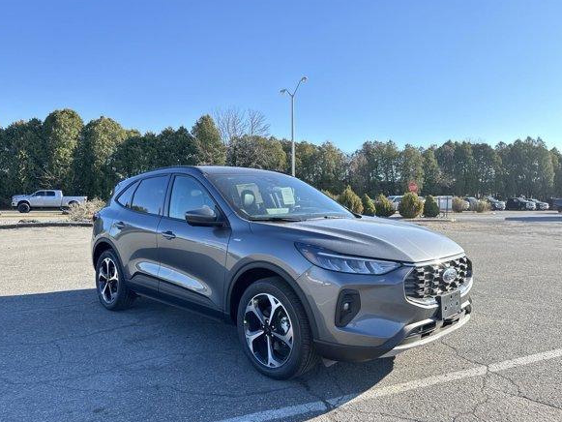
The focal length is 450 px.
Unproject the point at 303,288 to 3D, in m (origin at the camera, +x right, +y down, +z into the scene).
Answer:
(0.16, 0.56, 3.28)

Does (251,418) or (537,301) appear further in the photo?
(537,301)

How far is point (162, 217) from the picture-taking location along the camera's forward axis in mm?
4744

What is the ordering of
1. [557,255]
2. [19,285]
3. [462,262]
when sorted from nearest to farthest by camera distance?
1. [462,262]
2. [19,285]
3. [557,255]

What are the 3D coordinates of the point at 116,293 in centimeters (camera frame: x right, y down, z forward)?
(-198, 100, 540)

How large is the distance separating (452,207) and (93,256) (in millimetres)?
39405

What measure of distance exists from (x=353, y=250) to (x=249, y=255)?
868 millimetres

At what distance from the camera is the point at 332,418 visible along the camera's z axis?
301cm

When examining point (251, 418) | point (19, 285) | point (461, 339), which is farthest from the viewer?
point (19, 285)

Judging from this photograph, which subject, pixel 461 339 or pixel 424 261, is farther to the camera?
pixel 461 339

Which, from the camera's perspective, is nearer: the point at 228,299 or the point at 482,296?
the point at 228,299

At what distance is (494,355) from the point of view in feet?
13.7

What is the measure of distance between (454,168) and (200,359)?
8183 cm

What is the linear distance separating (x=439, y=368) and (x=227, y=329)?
2158mm

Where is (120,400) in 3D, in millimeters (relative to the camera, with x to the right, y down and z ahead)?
(-1156, 1361, 3226)

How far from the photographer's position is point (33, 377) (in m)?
3.59

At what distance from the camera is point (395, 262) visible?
323 centimetres

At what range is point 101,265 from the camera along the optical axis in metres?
5.77

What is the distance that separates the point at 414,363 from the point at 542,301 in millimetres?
3349

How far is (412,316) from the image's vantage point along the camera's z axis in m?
3.18

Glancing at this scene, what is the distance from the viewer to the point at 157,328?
192 inches

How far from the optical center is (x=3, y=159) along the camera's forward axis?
132 ft

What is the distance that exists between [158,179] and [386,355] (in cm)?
319
